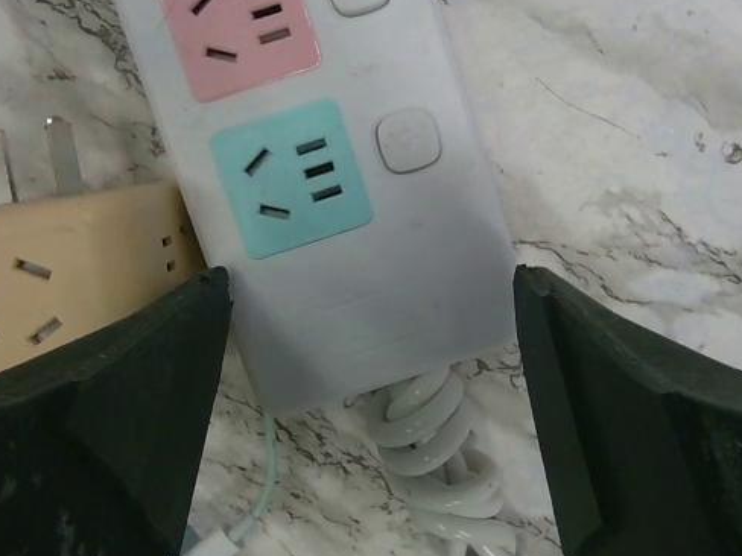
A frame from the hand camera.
Q: Is the socket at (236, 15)'s pixel x-coordinate less than half the image width?
A: Yes.
Q: Which is horizontally closer to the image's left edge, the plug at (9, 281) or the socket?
A: The plug.
Q: When adding a border on one side to centre the plug, which side is left without a border, left or right?
A: Right.
Q: Which of the teal outlet or the plug sits with a smaller gap to the image's upper border?
A: The teal outlet.
Q: For a loop over y counting down from height-1 in top-left-origin pixel coordinates, which is reached first, the teal outlet or the plug?
A: The plug.
